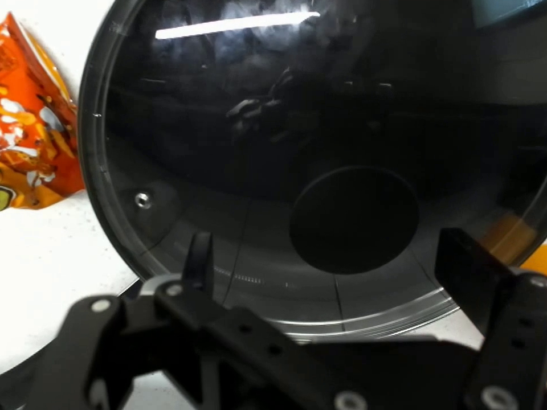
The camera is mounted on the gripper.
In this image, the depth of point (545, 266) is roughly 32.6cm.
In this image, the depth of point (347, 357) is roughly 9.0cm.
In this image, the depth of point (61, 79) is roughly 25.5cm.
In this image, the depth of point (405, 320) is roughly 31.1cm.
